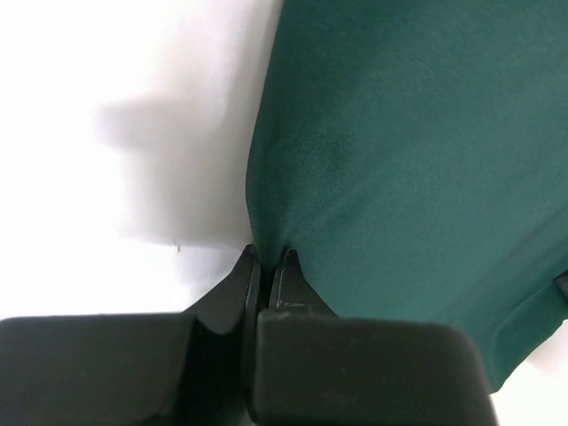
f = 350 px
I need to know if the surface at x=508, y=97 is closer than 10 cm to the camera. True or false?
False.

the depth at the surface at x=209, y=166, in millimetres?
114 mm.

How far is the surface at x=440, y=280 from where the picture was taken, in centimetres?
23.5 cm.

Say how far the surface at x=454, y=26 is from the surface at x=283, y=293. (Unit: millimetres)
100 mm.

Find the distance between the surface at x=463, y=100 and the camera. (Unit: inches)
5.3 in.

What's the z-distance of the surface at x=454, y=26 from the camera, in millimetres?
110 mm.

